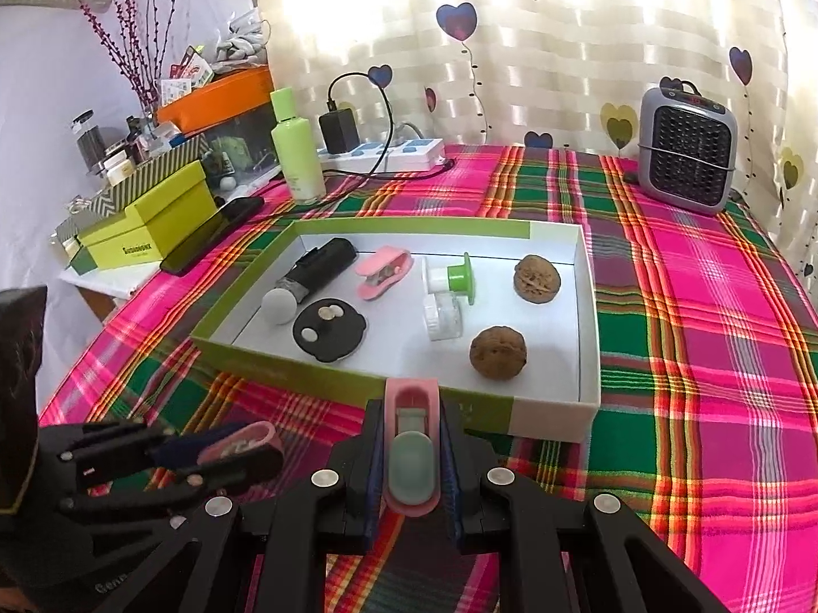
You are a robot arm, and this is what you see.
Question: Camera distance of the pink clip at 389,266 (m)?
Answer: 0.251 m

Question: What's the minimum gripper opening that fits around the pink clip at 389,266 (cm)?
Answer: 2.6 cm

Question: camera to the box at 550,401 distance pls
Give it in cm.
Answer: 13.1 cm

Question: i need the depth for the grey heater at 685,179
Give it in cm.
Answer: 26.0 cm

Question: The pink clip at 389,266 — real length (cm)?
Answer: 4.3 cm

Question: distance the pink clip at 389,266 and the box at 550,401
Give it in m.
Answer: 0.157 m

